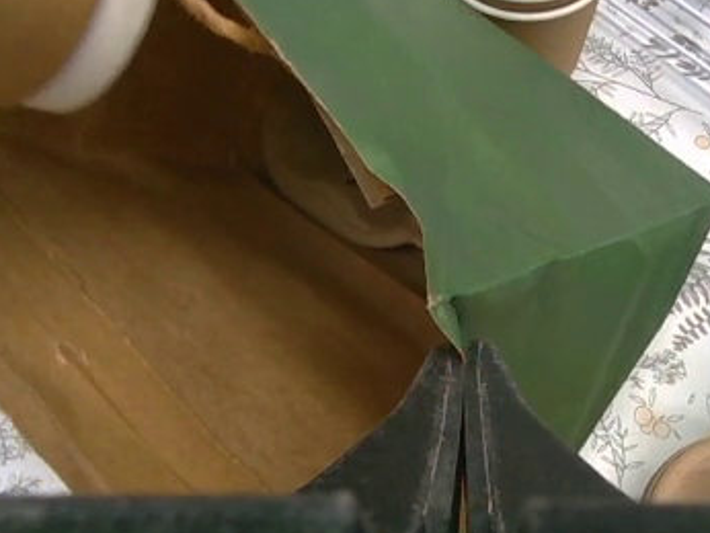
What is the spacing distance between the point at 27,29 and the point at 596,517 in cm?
16.3

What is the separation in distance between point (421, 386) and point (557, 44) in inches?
12.59

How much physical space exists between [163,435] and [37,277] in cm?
5.1

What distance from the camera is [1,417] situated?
1.396 ft

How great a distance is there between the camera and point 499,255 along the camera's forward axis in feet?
0.468

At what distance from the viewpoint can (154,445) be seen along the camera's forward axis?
20.7 cm

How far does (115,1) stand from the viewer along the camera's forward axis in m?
0.173

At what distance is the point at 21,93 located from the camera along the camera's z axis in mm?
181

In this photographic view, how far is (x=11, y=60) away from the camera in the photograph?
0.561 feet

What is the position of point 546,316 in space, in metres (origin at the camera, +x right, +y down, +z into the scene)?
(0.039, 0.010, 0.159)

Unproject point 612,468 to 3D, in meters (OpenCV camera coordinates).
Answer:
(0.121, 0.095, 0.366)

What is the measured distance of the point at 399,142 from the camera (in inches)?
5.76

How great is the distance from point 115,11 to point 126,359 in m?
0.090

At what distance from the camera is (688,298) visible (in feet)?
1.286

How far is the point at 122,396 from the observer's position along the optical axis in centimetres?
21.3

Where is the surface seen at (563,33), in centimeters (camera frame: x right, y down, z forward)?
(10.3, -11.5, 38.7)
